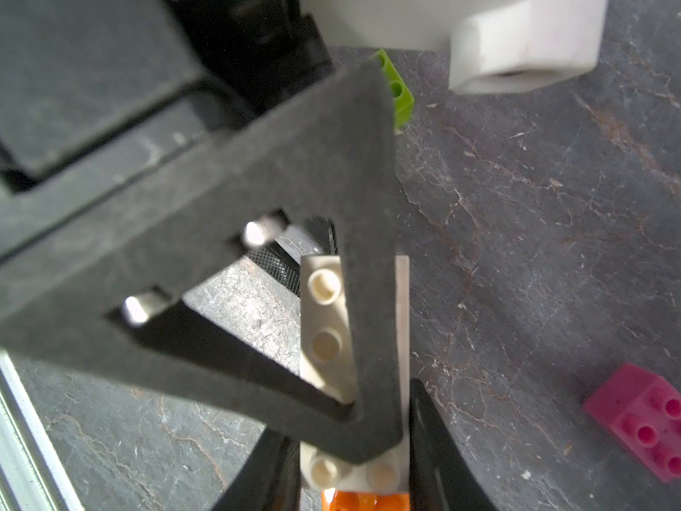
Depth of the spot at pixel (592, 414) from the viewer?
Answer:
14.4 cm
For this image, is the camera closer to the spot at pixel (11, 480) or not, when compared with the spot at pixel (506, 263)?
Answer:
Nope
Estimate depth: the spot at pixel (17, 393).
Answer:
19.1 cm
Q: distance between the spot at pixel (11, 480) and the spot at pixel (568, 278)?
Answer:
35.4 cm
